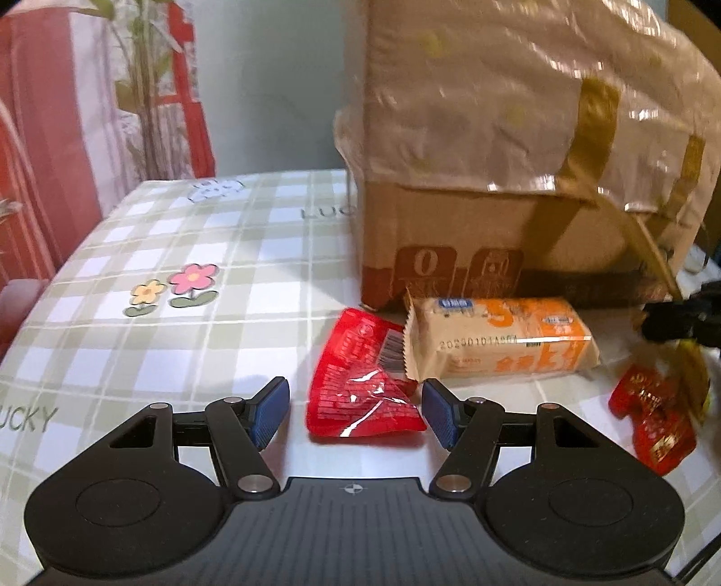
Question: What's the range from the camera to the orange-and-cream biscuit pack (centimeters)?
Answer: 16

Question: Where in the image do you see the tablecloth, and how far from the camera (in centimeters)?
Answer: (158, 271), 25 cm

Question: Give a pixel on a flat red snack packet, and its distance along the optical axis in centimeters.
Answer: (361, 388), 16 cm

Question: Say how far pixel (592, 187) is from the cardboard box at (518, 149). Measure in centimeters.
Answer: 6

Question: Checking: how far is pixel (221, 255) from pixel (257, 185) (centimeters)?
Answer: 16

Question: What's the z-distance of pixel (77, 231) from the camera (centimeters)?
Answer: 32

